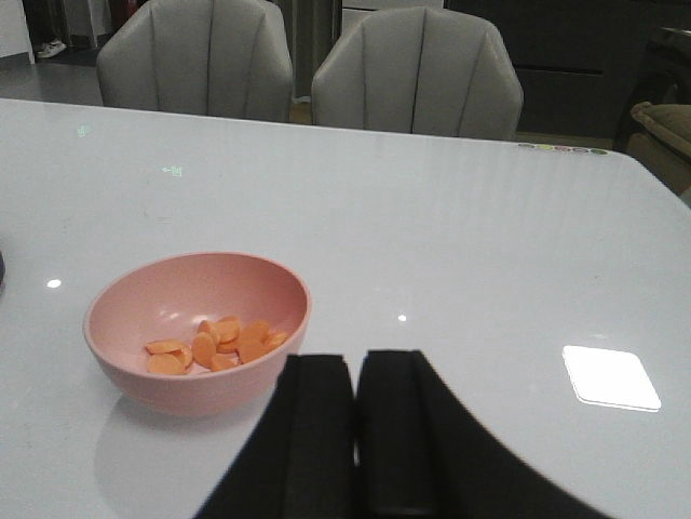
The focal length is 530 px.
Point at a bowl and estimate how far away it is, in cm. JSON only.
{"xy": [162, 300], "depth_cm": 37.6}
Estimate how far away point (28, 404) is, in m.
0.329
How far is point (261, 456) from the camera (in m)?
0.079
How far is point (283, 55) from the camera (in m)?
1.257
